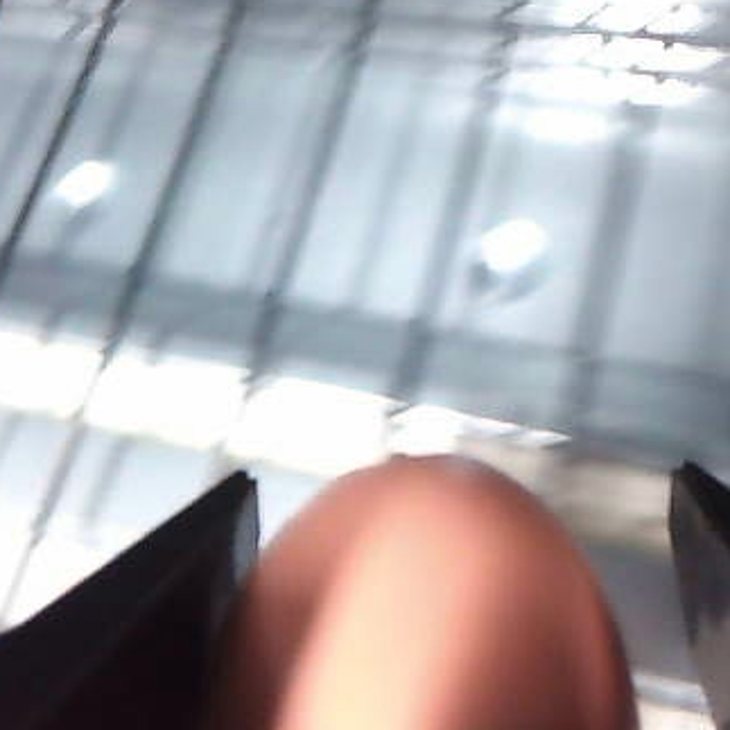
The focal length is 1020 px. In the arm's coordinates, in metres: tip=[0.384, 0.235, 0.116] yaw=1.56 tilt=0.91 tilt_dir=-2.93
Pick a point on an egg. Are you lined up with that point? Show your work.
Egg: at (426, 645)
Going straight down, the gripper lands at: (471, 501)
Gap right in the picture: about 0.003 m
Gap up in the picture: about -0.020 m
Picture right, in the arm's axes = (cos(yaw), sin(yaw)) = (cos(1.56), sin(1.56)) = (0.011, 1.000)
Picture up, in the arm's axes = (-sin(yaw), cos(yaw)) = (-1.000, 0.011)
Move = gap right * picture right + gap up * picture up = 0.003 * (0.011, 1.000) + (-0.020) * (-1.000, 0.011) = (0.020, 0.003) m
Goal = tip + move = (0.384, 0.235) + (0.020, 0.003) = (0.404, 0.238) m
Distance to move = sqrt(0.020^2 + 0.003^2) = 0.02022 m
Lined up (within 0.02 m)? 0.02022 >= 0.02, so no
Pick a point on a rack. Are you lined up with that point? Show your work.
Rack: at (177, 218)
Going straight down, the gripper lands at: (471, 501)
Gap right in the picture: about -0.089 m
Gap up in the picture: about 0.091 m
Picture right, in the arm's axes = (cos(yaw), sin(yaw)) = (cos(1.56), sin(1.56)) = (0.011, 1.000)
Picture up, in the arm's axes = (-sin(yaw), cos(yaw)) = (-1.000, 0.011)
Move = gap right * picture right + gap up * picture up = -0.089 * (0.011, 1.000) + 0.091 * (-1.000, 0.011) = (-0.092, -0.088) m
Goal = tip + move = (0.384, 0.235) + (-0.092, -0.088) = (0.292, 0.147) m
Distance to move = sqrt((-0.092)^2 + (-0.088)^2) = 0.127 m
Lined up (within 0.02 m)? 0.127 >= 0.02, so no
